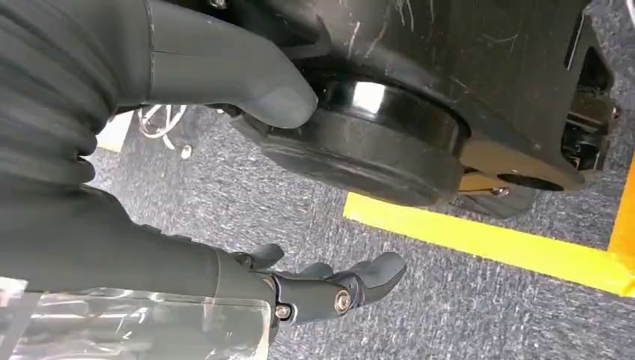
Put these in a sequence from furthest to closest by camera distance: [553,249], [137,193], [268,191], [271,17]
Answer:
[137,193] → [268,191] → [553,249] → [271,17]

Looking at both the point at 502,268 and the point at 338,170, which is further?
the point at 502,268

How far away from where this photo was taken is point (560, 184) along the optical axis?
223 millimetres

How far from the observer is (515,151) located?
0.165 meters

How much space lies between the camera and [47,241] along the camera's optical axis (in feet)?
0.207

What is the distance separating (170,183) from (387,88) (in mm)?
1051

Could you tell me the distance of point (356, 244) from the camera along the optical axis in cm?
66.0

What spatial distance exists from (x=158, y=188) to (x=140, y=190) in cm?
10.7

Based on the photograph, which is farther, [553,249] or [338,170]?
[553,249]

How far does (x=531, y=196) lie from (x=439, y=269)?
0.187 m

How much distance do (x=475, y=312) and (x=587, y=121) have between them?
0.428m

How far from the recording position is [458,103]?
133 mm

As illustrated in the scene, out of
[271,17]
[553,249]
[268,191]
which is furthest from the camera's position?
[268,191]

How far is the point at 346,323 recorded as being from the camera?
2.088 ft

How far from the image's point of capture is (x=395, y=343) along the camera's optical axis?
1.905ft

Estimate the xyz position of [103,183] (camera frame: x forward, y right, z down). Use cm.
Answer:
(127.9, -85.3, 0.4)

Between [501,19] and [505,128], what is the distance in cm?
4.7

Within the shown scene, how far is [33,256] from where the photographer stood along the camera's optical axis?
61 millimetres

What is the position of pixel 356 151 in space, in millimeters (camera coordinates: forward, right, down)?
(124, 15, -12)

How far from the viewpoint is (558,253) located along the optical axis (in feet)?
1.577

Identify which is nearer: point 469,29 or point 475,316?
point 469,29

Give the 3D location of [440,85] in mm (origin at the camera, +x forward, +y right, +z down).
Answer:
(126, 48, -38)

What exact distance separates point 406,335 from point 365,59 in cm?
57.1
